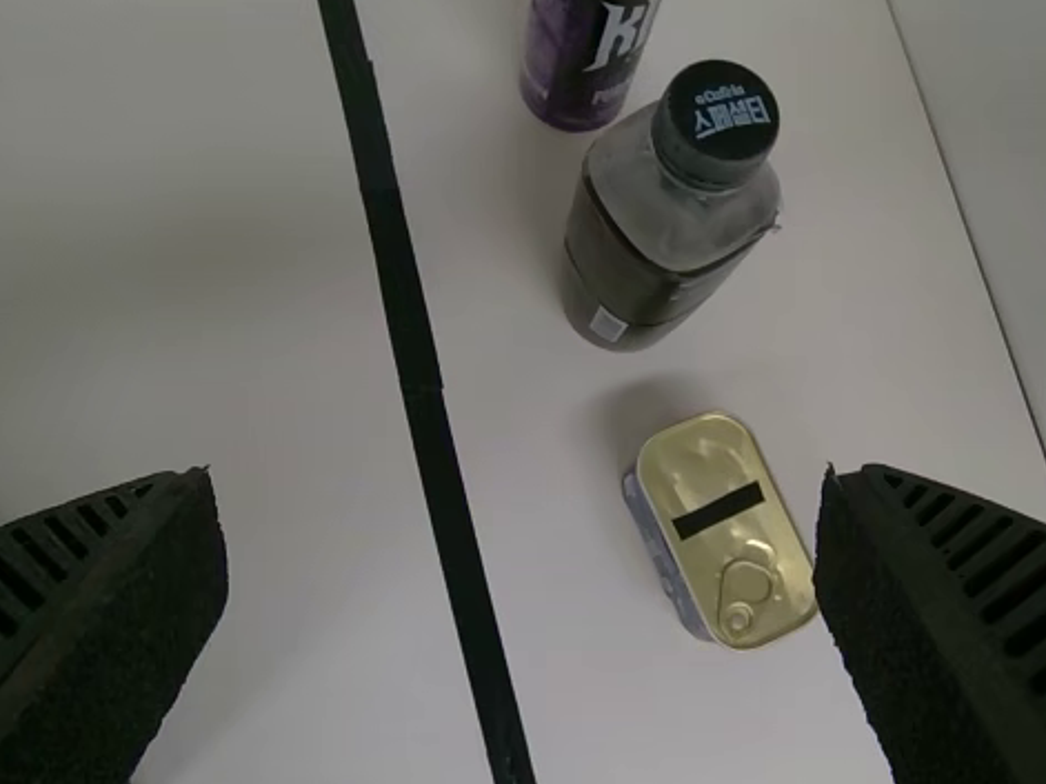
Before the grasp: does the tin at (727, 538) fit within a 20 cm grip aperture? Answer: Yes
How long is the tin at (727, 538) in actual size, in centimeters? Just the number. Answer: 10.0
